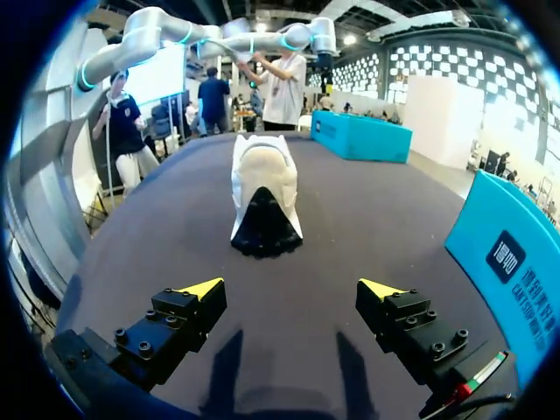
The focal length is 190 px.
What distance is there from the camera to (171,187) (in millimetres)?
371

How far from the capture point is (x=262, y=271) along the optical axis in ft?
0.651

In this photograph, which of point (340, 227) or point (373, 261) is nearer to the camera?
point (373, 261)

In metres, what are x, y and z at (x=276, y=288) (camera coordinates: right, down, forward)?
(-0.016, 0.076, 0.181)

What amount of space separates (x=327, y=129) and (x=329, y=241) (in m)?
0.538

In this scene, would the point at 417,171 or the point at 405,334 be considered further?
the point at 417,171

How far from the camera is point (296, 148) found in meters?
0.651

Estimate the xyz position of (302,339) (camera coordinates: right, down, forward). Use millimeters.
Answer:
(9, 109, 134)

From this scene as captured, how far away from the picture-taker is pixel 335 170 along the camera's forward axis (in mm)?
473

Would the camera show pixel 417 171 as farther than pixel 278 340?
Yes

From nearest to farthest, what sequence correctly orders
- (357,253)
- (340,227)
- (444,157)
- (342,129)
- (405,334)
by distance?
(405,334) < (357,253) < (340,227) < (342,129) < (444,157)

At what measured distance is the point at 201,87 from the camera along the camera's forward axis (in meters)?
2.151

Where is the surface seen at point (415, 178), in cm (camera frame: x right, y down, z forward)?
(38.5, -11.3, 47.7)

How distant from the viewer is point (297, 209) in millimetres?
306

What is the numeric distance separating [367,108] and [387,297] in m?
7.728

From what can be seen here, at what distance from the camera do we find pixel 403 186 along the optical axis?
1.363ft

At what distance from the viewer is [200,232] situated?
24.7 centimetres

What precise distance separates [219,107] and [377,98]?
5506 mm

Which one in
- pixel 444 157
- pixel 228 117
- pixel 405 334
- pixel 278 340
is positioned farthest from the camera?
pixel 444 157

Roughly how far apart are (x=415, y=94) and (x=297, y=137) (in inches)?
225.33

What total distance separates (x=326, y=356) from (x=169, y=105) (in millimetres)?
2478

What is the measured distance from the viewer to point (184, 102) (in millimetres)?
3544

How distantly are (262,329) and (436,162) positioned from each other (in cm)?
594.4
